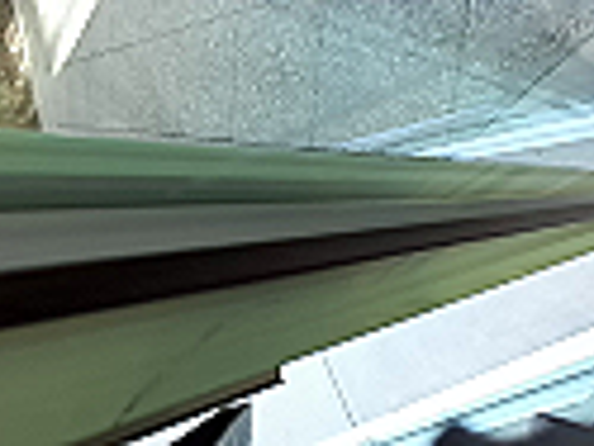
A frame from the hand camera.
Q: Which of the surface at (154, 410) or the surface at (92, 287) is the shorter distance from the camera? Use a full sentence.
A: Comparing the surface at (154, 410) with the surface at (92, 287), the nearer to the camera is the surface at (92, 287).
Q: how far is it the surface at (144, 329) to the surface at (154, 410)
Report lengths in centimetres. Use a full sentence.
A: The distance from the surface at (144, 329) to the surface at (154, 410) is 3.0 cm.
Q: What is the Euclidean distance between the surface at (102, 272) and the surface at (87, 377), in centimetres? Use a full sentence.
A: distance from the surface at (102, 272) to the surface at (87, 377) is roughly 3.7 cm
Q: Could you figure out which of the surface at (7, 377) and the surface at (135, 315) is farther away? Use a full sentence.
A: Of the surface at (7, 377) and the surface at (135, 315), the one sitting further away is the surface at (135, 315).
